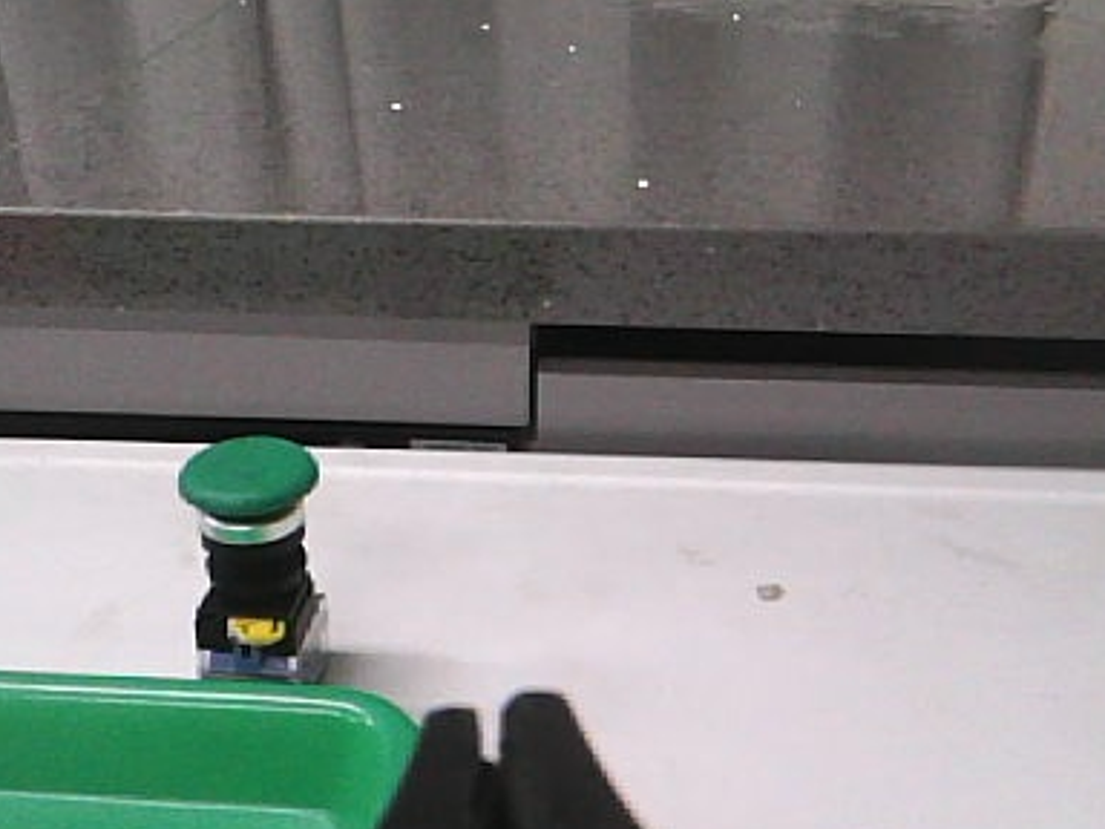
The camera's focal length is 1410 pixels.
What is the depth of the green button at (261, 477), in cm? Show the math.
Physical size ~ 3.7 cm
Edge pixels: (179, 477), (317, 477)
Size in pixels = 317 - 179 = 138 px
Depth = focal length * physical size / size in pixels = 1410 * 3.7 / 138 = 37.8 cm
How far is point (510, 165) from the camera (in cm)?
57.1
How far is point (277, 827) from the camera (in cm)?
37.2
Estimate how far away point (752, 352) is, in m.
0.546
